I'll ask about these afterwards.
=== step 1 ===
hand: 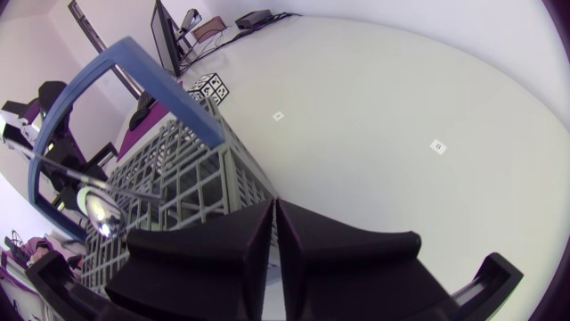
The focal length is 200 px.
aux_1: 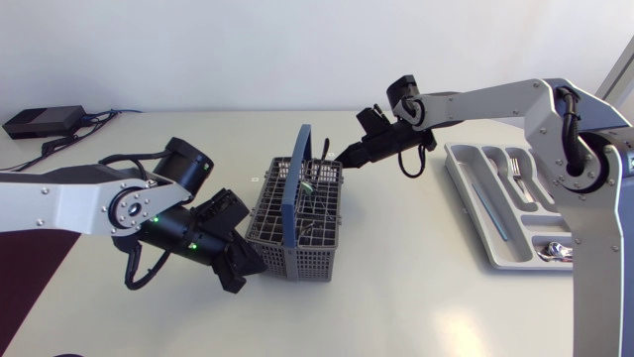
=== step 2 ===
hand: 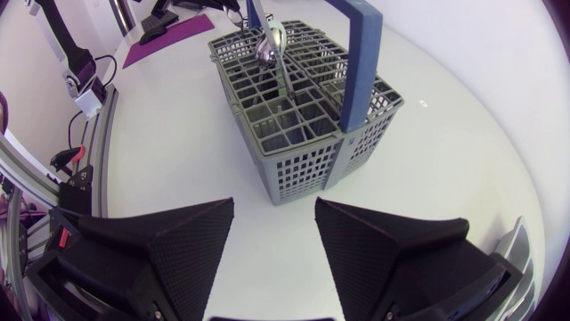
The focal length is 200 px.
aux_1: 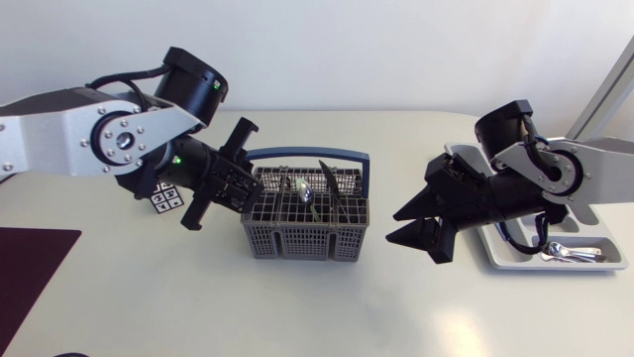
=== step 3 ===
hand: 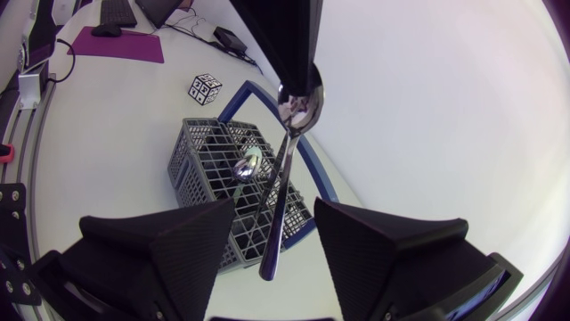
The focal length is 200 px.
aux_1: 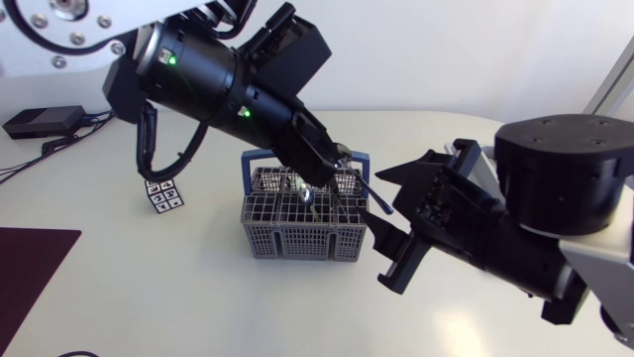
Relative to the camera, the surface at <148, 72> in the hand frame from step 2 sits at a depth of 17.6 inches.
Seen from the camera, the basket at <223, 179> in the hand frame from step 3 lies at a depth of 9.8 inches.
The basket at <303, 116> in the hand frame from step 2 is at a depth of 6.4 inches.
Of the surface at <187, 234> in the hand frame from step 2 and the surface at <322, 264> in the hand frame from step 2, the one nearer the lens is the surface at <187, 234> in the hand frame from step 2.
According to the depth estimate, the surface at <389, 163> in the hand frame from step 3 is 25.8 inches from the camera.
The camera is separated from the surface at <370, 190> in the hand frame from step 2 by 9.5 inches.
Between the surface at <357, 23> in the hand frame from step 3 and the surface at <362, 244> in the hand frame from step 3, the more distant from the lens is the surface at <357, 23> in the hand frame from step 3.
